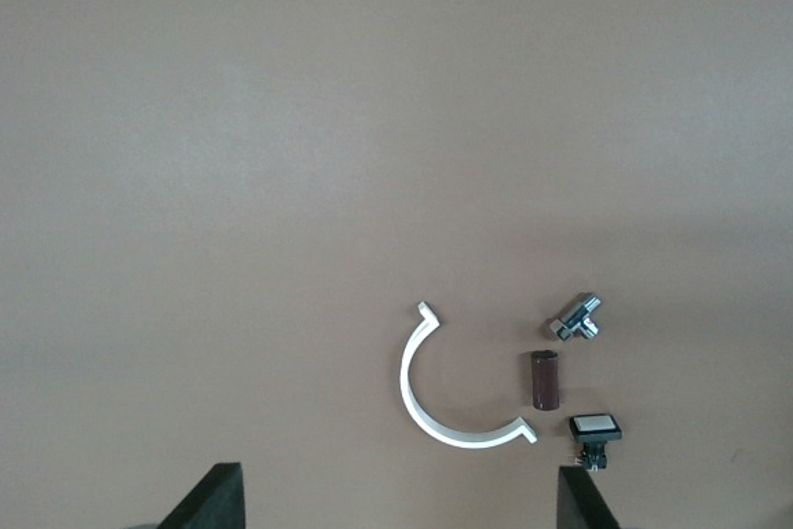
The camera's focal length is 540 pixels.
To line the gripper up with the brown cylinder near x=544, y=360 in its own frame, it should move 12.9 centimeters right and 4.5 centimeters down.
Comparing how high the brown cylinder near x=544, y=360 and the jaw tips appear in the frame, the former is higher.
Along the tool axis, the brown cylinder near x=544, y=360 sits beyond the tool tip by 40.9 centimeters.
